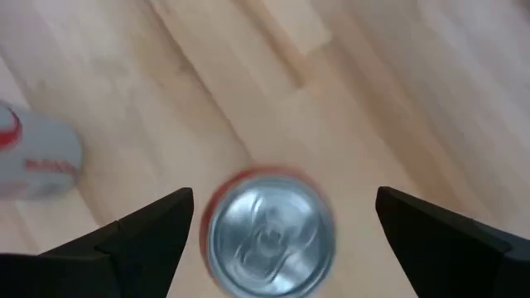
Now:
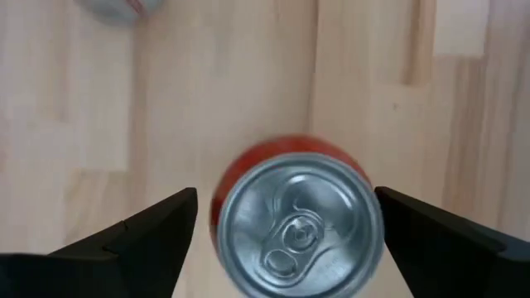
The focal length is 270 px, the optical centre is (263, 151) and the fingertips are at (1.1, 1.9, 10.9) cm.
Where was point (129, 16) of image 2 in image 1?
[65, 181]
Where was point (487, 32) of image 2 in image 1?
[322, 19]
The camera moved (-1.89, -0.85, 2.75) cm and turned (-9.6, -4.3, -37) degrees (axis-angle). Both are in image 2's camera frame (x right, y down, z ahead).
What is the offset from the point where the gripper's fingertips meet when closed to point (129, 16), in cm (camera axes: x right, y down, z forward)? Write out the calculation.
In image 1: (65, 181)
Lens distortion: small
Without the rotation = (65, 181) rotated by (9.6, 4.3, 37) degrees = (123, 21)
Shift in x = 123 - 129 = -6 px, too small to triangulate
Depth ≈ 18.6 cm
Right of the camera = (x - centre x) × depth / focal length = (129 - 263) × 18.6 / 270 = -9.2 cm
Down from the camera = (y - centre y) × depth / focal length = (16 - 151) × 18.6 / 270 = -9.3 cm
From the fingertips = (right, down, depth) - fingertips = (-9.2, -9.3, 18.6) - (1.1, 1.9, 10.9) = (-10.3, -11.2, 7.7) cm
If I closed now, would that point be between the fingertips? no
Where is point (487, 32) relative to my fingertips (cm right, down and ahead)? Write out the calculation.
In image 1: (322, 19)
Lens distortion: small
Without the rotation = (322, 19) rotated by (9.6, 4.3, 37) degrees = (440, 35)
Shift in x = 440 - 487 = -47 px
Pixels from centre = 440 - 263 = 177 px
Depth = (focal length × move right - pixels from centre × move ahead) / shift = (270 × (-1.89) - 177 × 2.75) / (-47) = (-510.3 - 486.75) / (-47) = -997.05 / (-47) = 21.2 cm
Right of the camera ≈ 17.8 cm
Down from the camera ≈ -9.4 cm
From the fingertips = (right, down, depth) - fingertips = (17.8, -9.4, 21.2) - (1.1, 1.9, 10.9) = (16.7, -11.3, 10.3) cm
If I closed now, would that point be between the fingertips? no
